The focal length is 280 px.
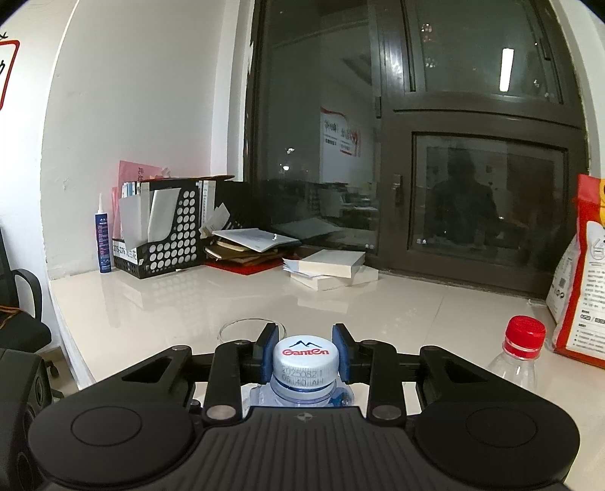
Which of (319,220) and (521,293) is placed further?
(319,220)

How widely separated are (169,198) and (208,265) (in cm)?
28.8

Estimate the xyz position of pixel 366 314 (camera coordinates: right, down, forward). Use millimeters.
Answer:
(137, 115, 627)

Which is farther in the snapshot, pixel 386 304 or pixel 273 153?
pixel 273 153

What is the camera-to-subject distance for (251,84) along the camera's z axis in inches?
44.33

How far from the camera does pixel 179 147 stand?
41.64 inches

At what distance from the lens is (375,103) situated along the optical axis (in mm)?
862

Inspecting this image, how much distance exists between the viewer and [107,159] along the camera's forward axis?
2.645 feet

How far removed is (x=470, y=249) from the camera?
794 millimetres

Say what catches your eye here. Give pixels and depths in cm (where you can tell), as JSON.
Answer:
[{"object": "orange-and-white bag", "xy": [582, 280]}, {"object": "white cap", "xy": [305, 359], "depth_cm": 10.2}, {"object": "blue tube", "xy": [103, 242], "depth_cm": 81.5}]

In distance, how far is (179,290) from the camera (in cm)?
73.1

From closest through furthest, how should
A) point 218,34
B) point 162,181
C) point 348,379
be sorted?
point 348,379 → point 162,181 → point 218,34

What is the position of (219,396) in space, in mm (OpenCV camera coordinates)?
(-22, 33, 63)

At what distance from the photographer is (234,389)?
67mm

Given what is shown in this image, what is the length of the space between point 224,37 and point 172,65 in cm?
34.9

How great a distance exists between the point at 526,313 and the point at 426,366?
0.751m

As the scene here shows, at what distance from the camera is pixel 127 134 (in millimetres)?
846

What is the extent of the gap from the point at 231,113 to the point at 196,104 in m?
0.177
